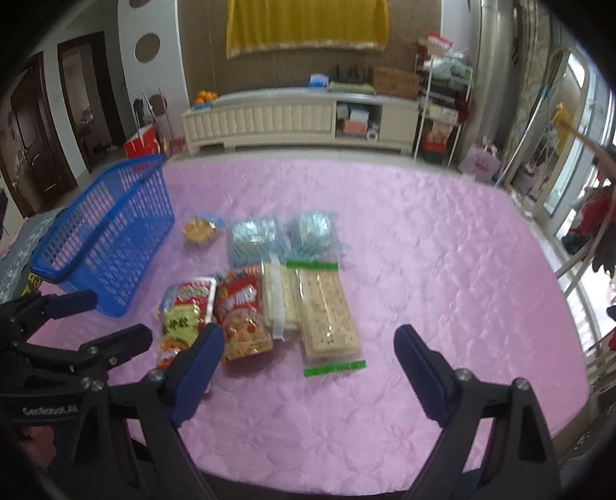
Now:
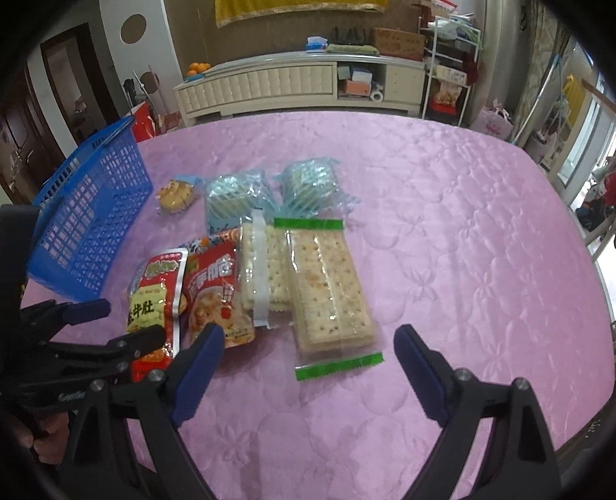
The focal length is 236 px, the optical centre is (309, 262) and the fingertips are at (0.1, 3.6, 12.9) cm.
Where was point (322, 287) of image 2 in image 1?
[322, 312]
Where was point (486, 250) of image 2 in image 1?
[453, 284]
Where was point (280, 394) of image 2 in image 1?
[289, 390]
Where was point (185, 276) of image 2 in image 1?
[215, 300]
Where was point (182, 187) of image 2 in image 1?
[206, 225]
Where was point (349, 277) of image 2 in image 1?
[341, 305]
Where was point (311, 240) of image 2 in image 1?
[314, 278]
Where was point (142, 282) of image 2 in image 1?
[176, 302]
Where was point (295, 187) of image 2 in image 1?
[302, 235]
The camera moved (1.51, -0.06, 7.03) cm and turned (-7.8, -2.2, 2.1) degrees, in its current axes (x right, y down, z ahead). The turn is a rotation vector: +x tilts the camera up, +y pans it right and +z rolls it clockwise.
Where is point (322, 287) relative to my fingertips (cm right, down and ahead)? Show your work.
Match in image 1: (322, 312)
Lens distortion: small
With the camera's turn undone = (322, 312) rotated by (7.8, 2.2, -2.1) degrees = (332, 279)
Shift in x = 332 - 322 = 10 px
Pixels from centre = 332 - 309 = 23 px
Depth = (focal length * move right - pixels from centre * move ahead) / shift = (236 * 1.51 - 23 * 7.03) / 10 = (356.36 - 161.69) / 10 = 194.67 / 10 = 19.5 cm
Right of the camera = (x - centre x) * depth / focal length = (322 - 309) * 19.5 / 236 = 1.1 cm
Down from the camera = (y - centre y) * depth / focal length = (287 - 262) * 19.5 / 236 = 2.1 cm
Offset = (right, down, depth) - fingertips = (1.1, 2.1, 19.5) - (0.1, 3.6, 12.9) = (1.0, -1.5, 6.6) cm
Between the fingers? no
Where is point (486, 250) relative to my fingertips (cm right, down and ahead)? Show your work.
Match in image 1: (453, 284)
Lens distortion: too large to triangulate
Estimated depth ~ 21.0 cm
Right of the camera ~ 19.9 cm
Down from the camera ~ -1.3 cm
Offset = (right, down, depth) - fingertips = (19.9, -1.3, 21.0) - (0.1, 3.6, 12.9) = (19.8, -4.9, 8.1) cm
Between the fingers? no
